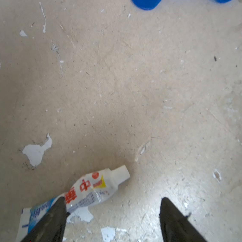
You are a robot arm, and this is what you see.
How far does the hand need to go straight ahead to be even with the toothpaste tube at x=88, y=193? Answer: 2.3 cm
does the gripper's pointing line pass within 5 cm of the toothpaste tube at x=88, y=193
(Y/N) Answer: Y
